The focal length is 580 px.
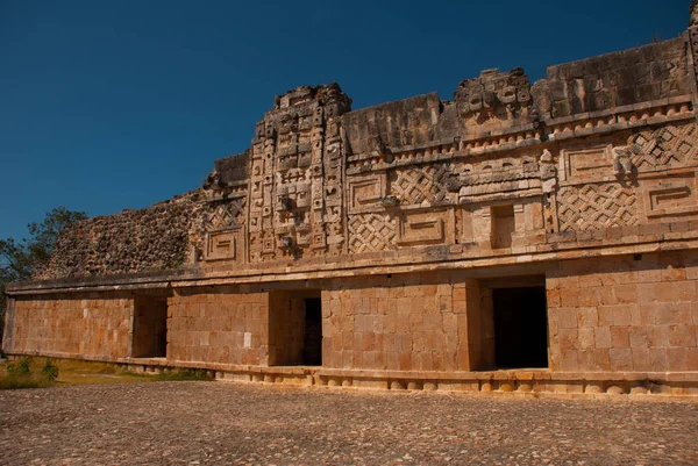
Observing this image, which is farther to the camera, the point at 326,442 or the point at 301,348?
the point at 301,348

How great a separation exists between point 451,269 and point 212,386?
4648mm

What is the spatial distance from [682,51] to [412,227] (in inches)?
173

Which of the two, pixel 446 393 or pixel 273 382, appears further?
pixel 273 382

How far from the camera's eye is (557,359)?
25.3 ft

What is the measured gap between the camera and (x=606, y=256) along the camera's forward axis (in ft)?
24.8

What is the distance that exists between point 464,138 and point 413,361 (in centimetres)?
353

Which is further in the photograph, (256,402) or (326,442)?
(256,402)

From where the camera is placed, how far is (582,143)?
8109 millimetres

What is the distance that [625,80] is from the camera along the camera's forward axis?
7.91m

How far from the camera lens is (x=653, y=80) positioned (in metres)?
7.73

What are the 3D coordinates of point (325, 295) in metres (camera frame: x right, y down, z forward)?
(-0.40, 1.06, 9.73)

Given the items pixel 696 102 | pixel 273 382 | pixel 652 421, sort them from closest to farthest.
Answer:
1. pixel 652 421
2. pixel 696 102
3. pixel 273 382

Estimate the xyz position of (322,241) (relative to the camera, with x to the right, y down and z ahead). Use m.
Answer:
(-0.46, 0.14, 10.11)

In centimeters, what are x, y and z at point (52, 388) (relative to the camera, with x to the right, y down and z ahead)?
(-488, 257, 951)

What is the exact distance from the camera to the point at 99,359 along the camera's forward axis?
42.8 feet

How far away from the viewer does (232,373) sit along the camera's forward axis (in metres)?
10.8

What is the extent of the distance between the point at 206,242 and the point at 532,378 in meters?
6.94

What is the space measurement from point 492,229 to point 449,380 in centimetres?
230

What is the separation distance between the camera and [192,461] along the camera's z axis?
4.69m

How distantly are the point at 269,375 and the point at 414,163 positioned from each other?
4543mm

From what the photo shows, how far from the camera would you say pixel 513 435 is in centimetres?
527

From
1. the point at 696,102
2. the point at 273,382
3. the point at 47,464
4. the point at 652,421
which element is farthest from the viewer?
the point at 273,382
